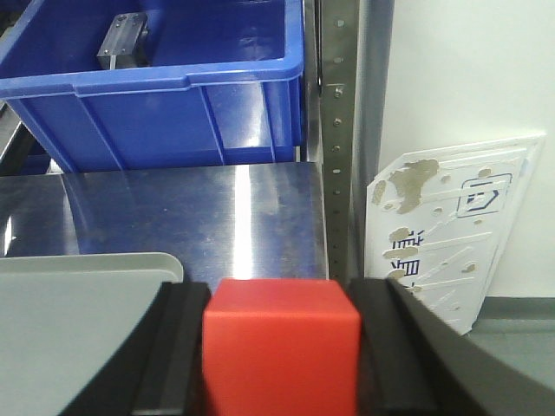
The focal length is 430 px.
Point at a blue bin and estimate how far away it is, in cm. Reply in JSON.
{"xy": [217, 101], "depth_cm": 48.3}
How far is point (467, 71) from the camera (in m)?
0.696
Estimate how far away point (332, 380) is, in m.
0.092
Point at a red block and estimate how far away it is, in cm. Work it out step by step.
Location: (282, 337)
Endpoints: (203, 347), (358, 347)
Size in pixels = 358 - 203 = 155 px
Real size ≈ 3.2 cm
Depth = focal length × real size / size in pixels = 430 × 3.2 / 155 = 8.9 cm
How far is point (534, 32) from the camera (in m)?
0.651
